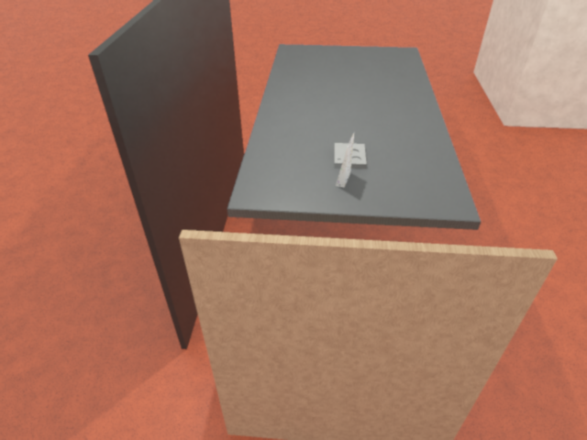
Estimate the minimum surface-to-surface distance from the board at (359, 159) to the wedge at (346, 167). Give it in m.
0.017

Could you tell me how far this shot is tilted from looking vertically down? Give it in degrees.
49

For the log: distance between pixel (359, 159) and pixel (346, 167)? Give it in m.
0.133

